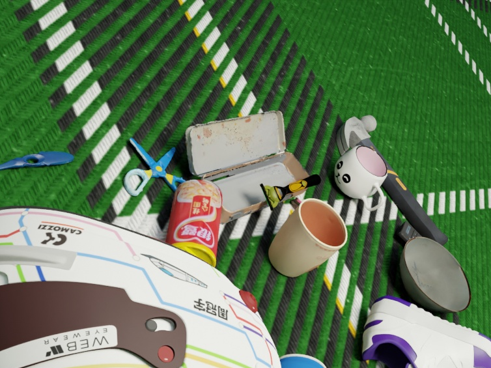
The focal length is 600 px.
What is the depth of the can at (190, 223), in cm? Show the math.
Opposite edges: (203, 179), (196, 256)
Real size ≈ 10.2 cm
Size in pixels = √((203 − 196)² + (256 − 179)²) = 77 px
Depth = focal length × real size ÷ size in pixels = 600 × 10.2 ÷ 77 = 79.5 cm
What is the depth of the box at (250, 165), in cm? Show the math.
Opposite edges: (190, 171), (285, 131)
Real size ≈ 16.1 cm
Size in pixels = √((285 − 190)² + (171 − 131)²) = 103 px
Depth = focal length × real size ÷ size in pixels = 600 × 16.1 ÷ 103 = 93.8 cm
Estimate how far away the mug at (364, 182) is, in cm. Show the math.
Opposite edges: (364, 145), (364, 210)
Real size ≈ 11.6 cm
Size in pixels = 210 − 145 = 65 px
Depth = focal length × real size ÷ size in pixels = 600 × 11.6 ÷ 65 = 107.1 cm
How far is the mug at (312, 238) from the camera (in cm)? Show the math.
Opposite edges: (275, 269), (335, 210)
Real size ≈ 12.4 cm
Size in pixels = √((335 − 275)² + (269 − 210)²) = 84 px
Depth = focal length × real size ÷ size in pixels = 600 × 12.4 ÷ 84 = 88.6 cm
